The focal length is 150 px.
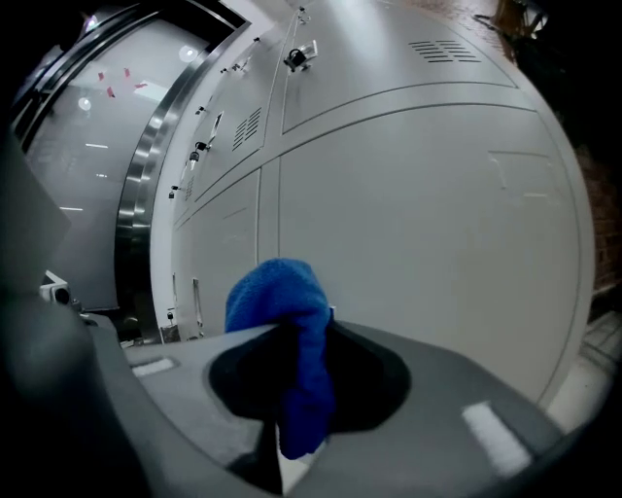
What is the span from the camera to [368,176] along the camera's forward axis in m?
0.096

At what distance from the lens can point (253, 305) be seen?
3.31 inches

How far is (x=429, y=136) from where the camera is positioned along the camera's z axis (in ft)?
0.236

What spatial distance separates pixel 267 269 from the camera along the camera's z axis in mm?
93

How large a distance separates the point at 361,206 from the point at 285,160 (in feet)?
0.314

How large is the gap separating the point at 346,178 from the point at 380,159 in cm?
2.9

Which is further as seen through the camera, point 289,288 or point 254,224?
point 254,224

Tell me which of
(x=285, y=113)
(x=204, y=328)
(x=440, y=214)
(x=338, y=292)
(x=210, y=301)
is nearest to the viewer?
(x=440, y=214)

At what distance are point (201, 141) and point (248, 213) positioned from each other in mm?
455

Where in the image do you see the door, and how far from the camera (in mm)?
[427,233], 76 mm

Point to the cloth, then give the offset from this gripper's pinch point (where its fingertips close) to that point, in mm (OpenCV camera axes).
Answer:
(312, 355), offset (7, 23, -18)

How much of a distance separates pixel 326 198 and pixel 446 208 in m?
0.085

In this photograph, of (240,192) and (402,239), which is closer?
(402,239)

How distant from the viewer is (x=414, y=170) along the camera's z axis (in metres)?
0.080

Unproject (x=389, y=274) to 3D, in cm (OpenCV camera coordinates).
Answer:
(5.0, 1.8, 8.8)

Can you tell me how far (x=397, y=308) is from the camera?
8.4 cm

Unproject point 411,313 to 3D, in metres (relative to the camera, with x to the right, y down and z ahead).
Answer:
(0.064, 0.043, 0.079)

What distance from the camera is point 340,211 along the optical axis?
0.350 ft

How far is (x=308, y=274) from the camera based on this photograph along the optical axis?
9.8 cm
